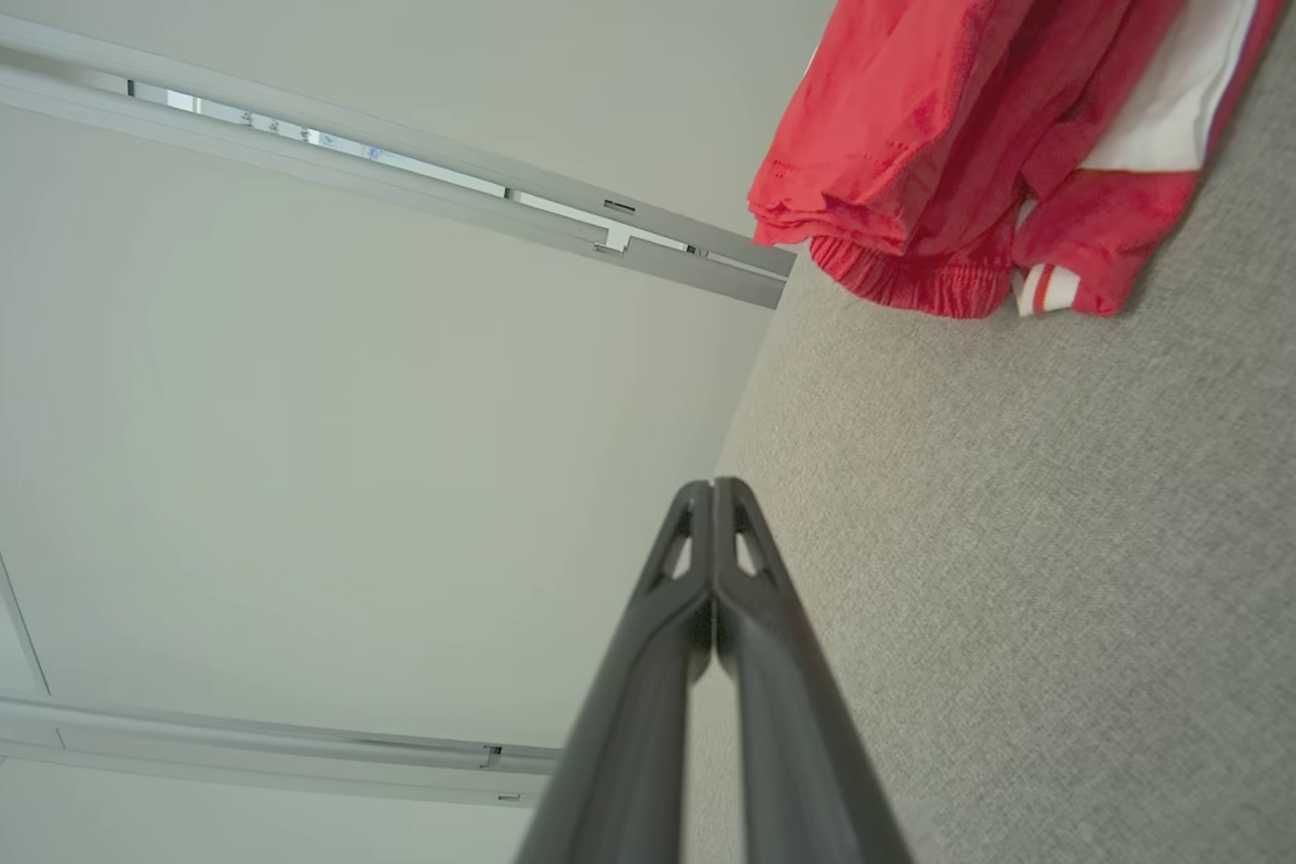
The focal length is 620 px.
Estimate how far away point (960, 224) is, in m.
0.192
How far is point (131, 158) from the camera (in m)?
0.598
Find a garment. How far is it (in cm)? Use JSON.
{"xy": [968, 164], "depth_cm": 18.0}
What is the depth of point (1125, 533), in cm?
16.2
